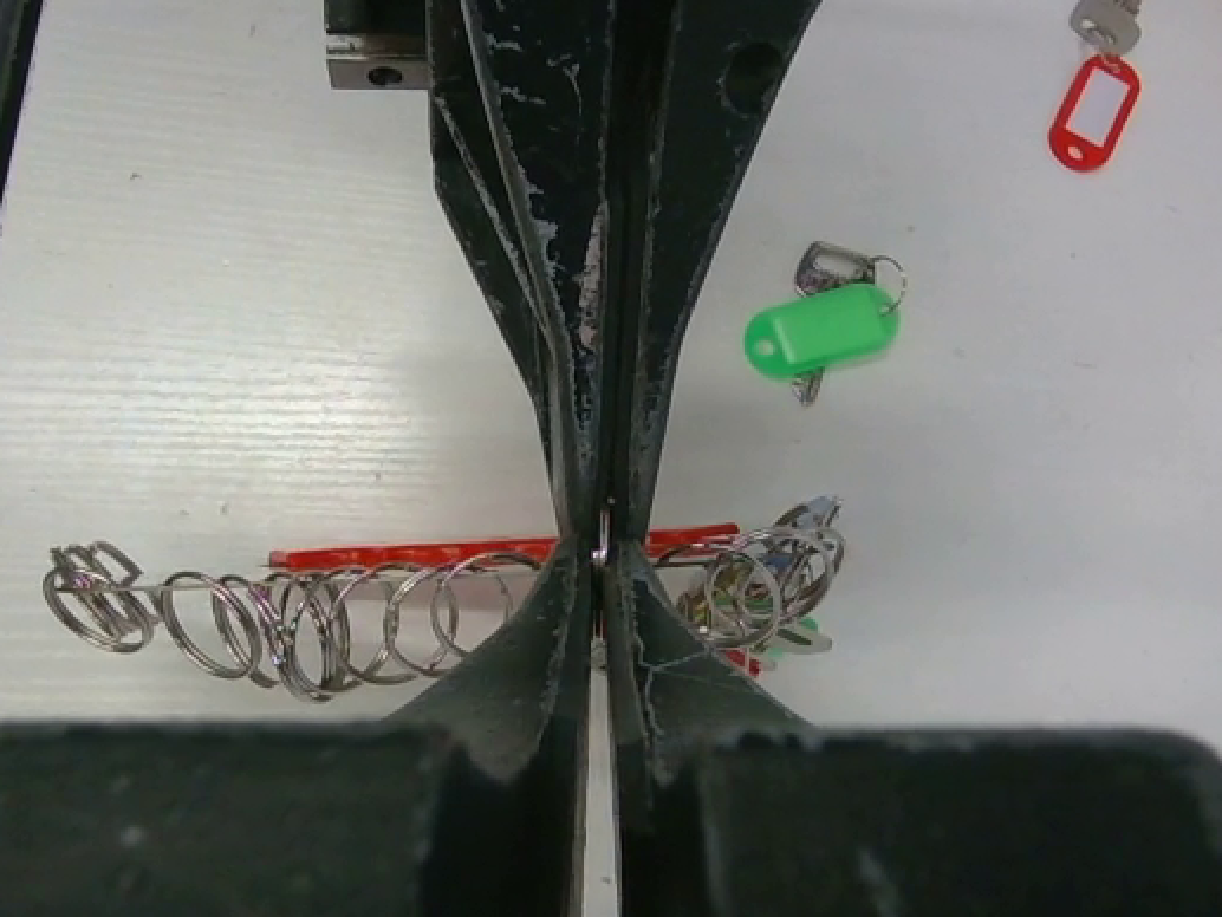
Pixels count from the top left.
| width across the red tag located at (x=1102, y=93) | 0.023m |
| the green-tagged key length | 0.046m |
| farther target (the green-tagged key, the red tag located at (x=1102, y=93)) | The red tag |
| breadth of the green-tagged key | 0.022m |
